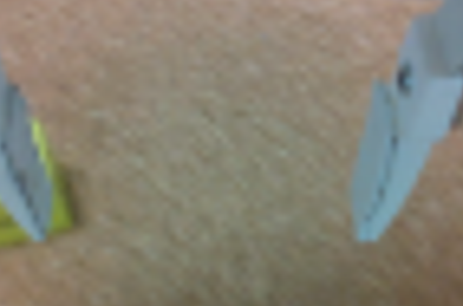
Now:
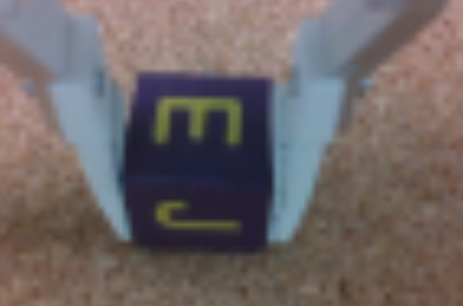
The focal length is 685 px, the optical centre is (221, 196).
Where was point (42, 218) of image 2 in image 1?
out of view
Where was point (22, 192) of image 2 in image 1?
out of view
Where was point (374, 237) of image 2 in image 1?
out of view
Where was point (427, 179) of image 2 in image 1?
out of view
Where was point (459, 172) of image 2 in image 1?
out of view
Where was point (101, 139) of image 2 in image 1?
moved
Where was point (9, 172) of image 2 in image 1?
out of view
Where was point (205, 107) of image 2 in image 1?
out of view
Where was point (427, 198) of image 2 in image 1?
out of view
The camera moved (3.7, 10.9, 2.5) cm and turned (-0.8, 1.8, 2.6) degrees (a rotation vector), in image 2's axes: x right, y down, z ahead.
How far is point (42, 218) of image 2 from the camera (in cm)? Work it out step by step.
Same point in image 1: out of view, so can't triangulate
Estimated depth ≈ 19.7 cm
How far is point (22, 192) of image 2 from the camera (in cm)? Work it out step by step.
Same point in image 1: out of view, so can't triangulate
Estimated depth ≈ 20.2 cm
